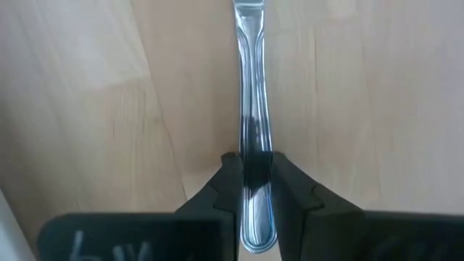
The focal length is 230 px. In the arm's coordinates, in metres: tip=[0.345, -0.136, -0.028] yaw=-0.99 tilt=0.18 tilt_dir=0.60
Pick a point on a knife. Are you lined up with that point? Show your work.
Knife: pixel (255, 145)
Going straight down, the gripper lands at: (253, 170)
Error right in the picture ≈ -0.001 m
Error up in the picture ≈ 0.017 m
Picture right, in the arm's axes = (cos(yaw), sin(yaw)) = (cos(-0.99), sin(-0.99)) = (0.549, -0.836)
Picture up, in the arm's axes = (-sin(yaw), cos(yaw)) = (0.836, 0.549)
Move = error right · picture right + error up · picture up = -0.001 · (0.549, -0.836) + 0.017 · (0.836, 0.549) = (0.014, 0.010) m
New position = tip + move = (0.345, -0.136) + (0.014, 0.010) = (0.359, -0.126) m
Length of the move = √(0.014² + 0.010²) = 0.017 m
Lined up (within 0.02 m)? 0.017 < 0.02, so yes
